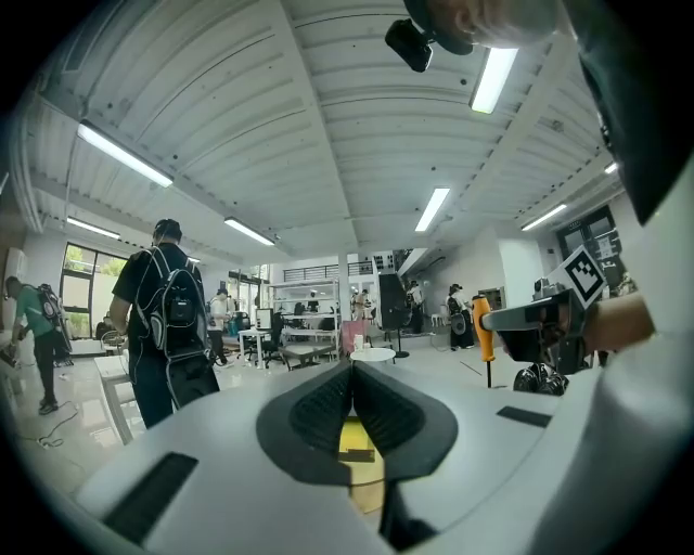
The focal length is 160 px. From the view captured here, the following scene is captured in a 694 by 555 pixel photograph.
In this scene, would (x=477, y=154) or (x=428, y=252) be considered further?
(x=428, y=252)

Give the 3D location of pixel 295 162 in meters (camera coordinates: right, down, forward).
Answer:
(-0.685, -1.465, 1.721)

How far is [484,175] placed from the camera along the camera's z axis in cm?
173.0

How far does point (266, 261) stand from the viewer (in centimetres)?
472.2

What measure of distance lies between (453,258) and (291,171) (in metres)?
5.246

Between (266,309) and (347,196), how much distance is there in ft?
8.933

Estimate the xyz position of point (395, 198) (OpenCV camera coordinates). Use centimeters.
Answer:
(75.6, -139.1, 258.9)

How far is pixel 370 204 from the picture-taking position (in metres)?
2.728

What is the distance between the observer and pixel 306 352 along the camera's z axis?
1.963m

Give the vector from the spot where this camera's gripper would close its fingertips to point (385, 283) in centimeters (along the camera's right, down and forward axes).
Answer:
(121.7, 6.5, 563.4)

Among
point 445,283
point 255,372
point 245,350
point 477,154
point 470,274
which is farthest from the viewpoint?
point 445,283

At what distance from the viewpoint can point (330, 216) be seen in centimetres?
305.6

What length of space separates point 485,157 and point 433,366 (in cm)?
345.2

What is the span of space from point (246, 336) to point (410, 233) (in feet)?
16.605

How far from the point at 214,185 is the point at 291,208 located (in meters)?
1.289

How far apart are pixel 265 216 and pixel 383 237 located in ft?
9.338

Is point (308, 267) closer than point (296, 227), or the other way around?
point (296, 227)

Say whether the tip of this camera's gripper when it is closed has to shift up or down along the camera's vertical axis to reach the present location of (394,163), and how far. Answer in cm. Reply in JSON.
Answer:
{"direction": "up", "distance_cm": 156.8}

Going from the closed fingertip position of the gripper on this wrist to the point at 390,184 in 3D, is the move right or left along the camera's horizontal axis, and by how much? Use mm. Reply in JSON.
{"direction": "right", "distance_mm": 595}

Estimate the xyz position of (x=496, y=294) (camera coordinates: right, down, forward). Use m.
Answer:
(3.488, 0.340, 3.193)

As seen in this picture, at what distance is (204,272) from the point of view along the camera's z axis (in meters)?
4.744

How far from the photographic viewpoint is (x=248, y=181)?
1.879 meters

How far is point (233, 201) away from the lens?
2.188 m

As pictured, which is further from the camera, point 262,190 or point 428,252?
point 428,252

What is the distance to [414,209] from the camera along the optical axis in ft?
9.611

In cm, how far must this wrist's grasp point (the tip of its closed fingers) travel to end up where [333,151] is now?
208.7

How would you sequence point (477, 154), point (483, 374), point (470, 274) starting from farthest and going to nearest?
1. point (470, 274)
2. point (483, 374)
3. point (477, 154)
